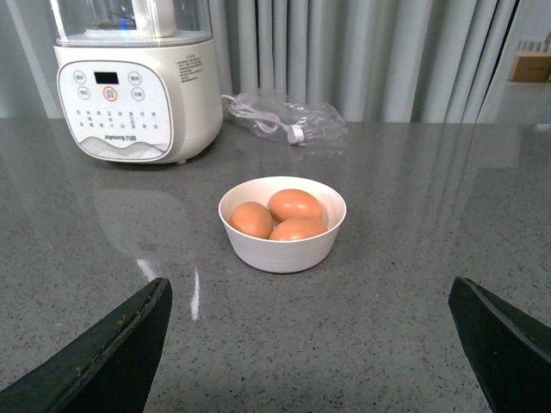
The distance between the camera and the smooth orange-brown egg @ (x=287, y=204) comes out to 13 inches.
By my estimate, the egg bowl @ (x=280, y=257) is 11 inches from the camera.
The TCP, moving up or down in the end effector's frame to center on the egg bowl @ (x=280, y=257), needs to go 4 inches down.
